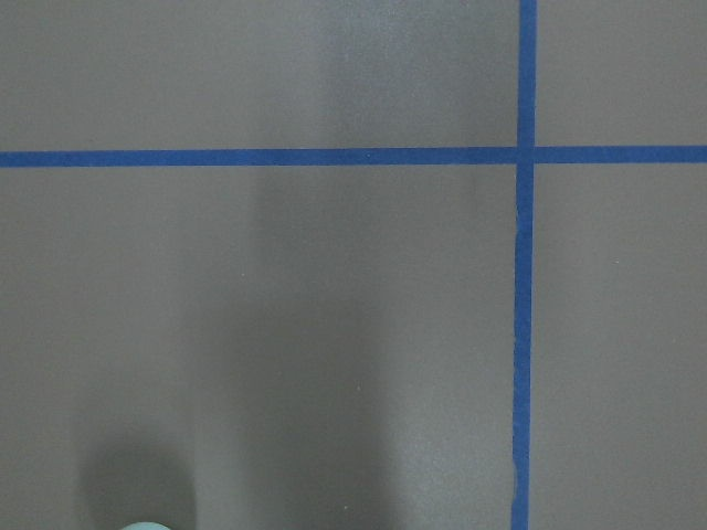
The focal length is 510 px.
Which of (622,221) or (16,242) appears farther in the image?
(16,242)

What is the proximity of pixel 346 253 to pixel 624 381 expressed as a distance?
0.18 metres

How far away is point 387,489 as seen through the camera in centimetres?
30.9

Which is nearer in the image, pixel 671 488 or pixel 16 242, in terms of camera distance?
pixel 671 488

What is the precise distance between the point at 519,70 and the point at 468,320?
15.1 cm

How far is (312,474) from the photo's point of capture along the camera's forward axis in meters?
0.31

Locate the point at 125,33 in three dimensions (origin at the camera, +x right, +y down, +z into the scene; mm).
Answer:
(-143, -144, 318)

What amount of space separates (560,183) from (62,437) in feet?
1.14

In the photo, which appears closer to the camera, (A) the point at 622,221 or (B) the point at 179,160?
(A) the point at 622,221

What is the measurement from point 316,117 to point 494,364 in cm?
18.3

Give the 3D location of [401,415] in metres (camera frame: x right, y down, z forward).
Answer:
(0.029, 0.092, 0.308)

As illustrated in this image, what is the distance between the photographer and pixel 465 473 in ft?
1.00

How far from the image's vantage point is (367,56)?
0.31 metres

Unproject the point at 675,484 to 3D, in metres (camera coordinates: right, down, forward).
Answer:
(0.188, 0.129, 0.296)

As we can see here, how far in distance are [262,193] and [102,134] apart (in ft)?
0.36

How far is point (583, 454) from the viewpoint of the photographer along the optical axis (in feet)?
0.98

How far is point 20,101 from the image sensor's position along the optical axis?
325mm

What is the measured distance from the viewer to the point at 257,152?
0.31 meters

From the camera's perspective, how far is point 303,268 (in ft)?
1.02

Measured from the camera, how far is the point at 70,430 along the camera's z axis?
324 mm

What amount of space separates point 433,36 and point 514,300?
0.16 meters
